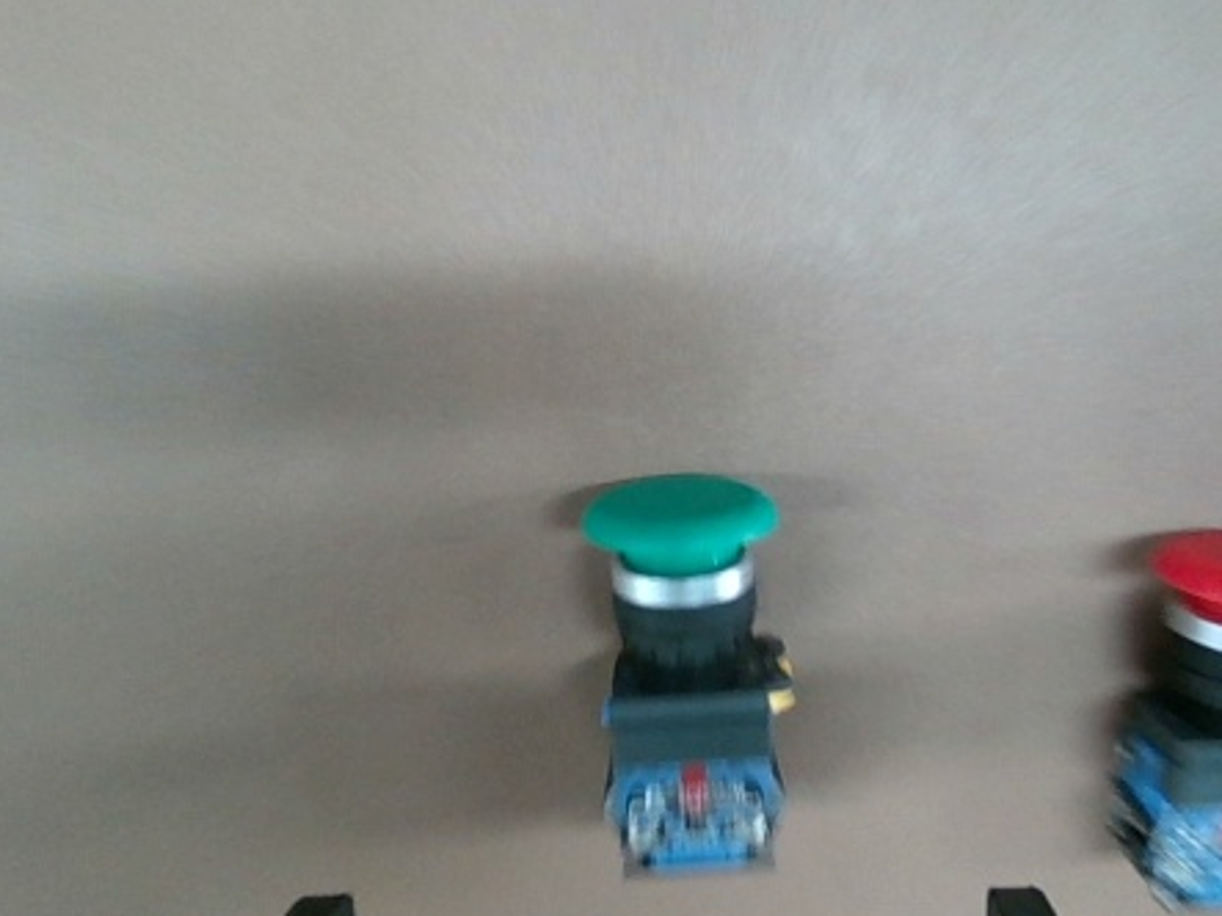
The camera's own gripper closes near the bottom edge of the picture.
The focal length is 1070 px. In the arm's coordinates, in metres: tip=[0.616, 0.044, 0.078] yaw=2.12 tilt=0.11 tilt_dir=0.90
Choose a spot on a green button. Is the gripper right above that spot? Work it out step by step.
Green button: at (679, 682)
Spot straight below the gripper: (676, 771)
Gap right in the image ≈ 0.001 m
Gap up in the image ≈ 0.016 m
Image right, in the arm's axes = (cos(yaw), sin(yaw)) = (cos(2.12), sin(2.12)) = (-0.522, 0.853)
Image up, in the arm's axes = (-sin(yaw), cos(yaw)) = (-0.853, -0.522)
Move = gap right · image right + gap up · image up = 0.001 · (-0.522, 0.853) + 0.016 · (-0.853, -0.522) = (-0.014, -0.007) m
Target = tip + move = (0.616, 0.044) + (-0.014, -0.007) = (0.602, 0.037) m
Distance to move = √((-0.014)² + (-0.007)²) = 0.016 m
Lined up (within 0.02 m)? 0.016 < 0.02, so yes
